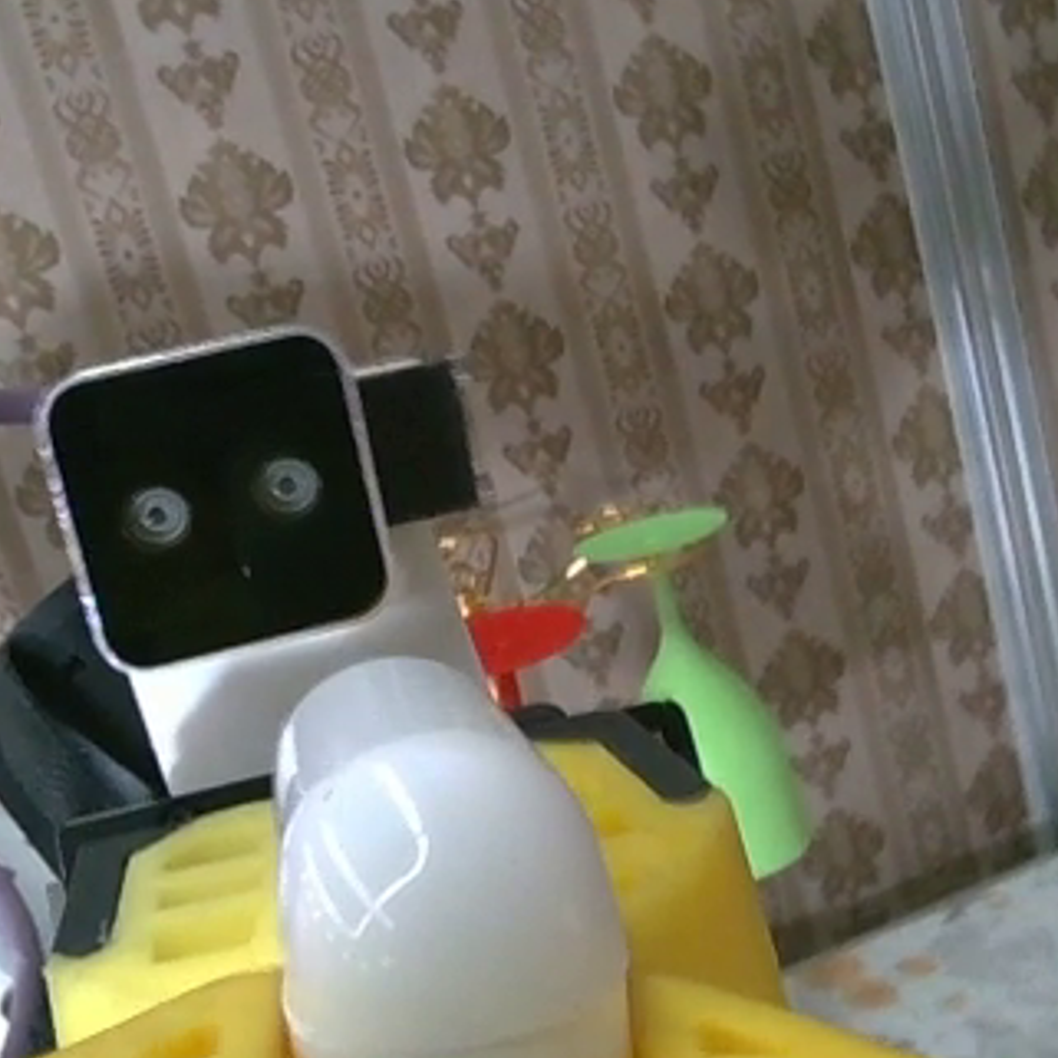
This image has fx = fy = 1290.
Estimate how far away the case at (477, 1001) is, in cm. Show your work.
Physical size ~ 2.1 cm
Edge pixels: (288, 1012), (624, 993)
Apparent size = sqrt((624 - 288)**2 + (1012 - 993)**2) = 337 px
Distance from the camera = focal length * physical size / apparent size = 1290 * 2.1 / 337 = 8.0 cm
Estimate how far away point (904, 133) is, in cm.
86.4
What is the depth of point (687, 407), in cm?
85.5
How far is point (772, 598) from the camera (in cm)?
88.8
